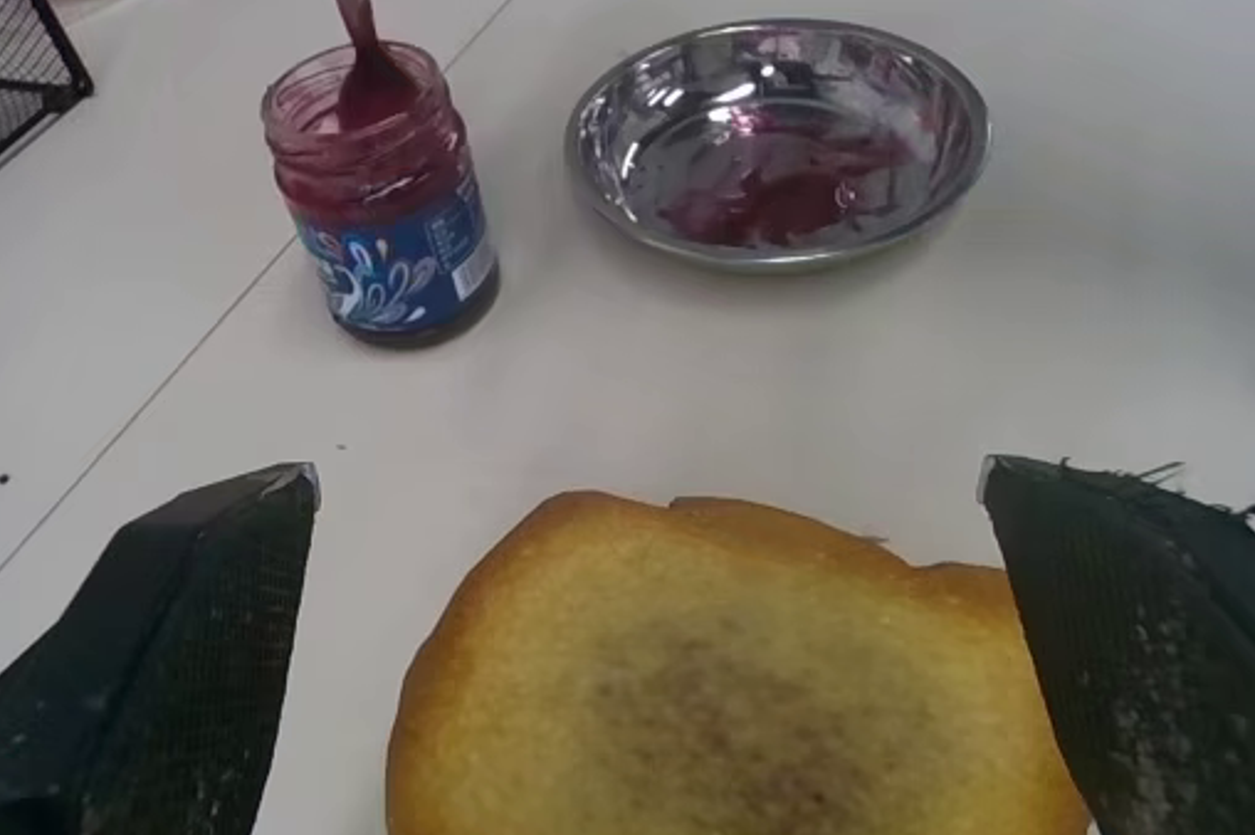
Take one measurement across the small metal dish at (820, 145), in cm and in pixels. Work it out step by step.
Real size ≈ 13.8 cm
Endpoints: (566, 145), (986, 145)
Apparent size = 986 - 566 = 420 px
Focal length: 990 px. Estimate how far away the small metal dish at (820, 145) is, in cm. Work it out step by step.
Distance from the camera = focal length * real size / apparent size = 990 * 13.8 / 420 = 32.5 cm
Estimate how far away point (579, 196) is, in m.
0.356
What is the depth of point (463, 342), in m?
0.315
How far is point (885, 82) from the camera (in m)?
0.347
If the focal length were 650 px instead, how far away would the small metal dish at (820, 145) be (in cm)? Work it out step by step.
Distance from the camera = focal length * real size / apparent size = 650 * 13.8 / 420 = 21.4 cm
